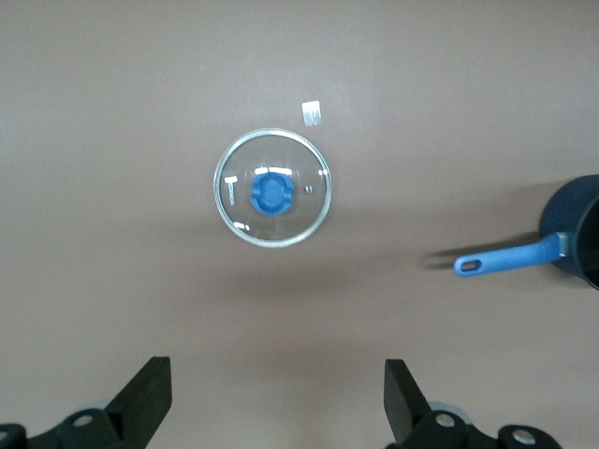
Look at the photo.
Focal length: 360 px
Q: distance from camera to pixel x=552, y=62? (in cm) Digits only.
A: 50.6
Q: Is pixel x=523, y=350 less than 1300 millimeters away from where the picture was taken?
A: Yes.
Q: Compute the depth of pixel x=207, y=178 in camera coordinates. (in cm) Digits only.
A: 52.6
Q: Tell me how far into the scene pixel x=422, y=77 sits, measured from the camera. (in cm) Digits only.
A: 50.5
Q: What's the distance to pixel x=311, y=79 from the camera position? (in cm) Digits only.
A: 50.1
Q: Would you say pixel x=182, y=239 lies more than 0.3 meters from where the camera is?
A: Yes.
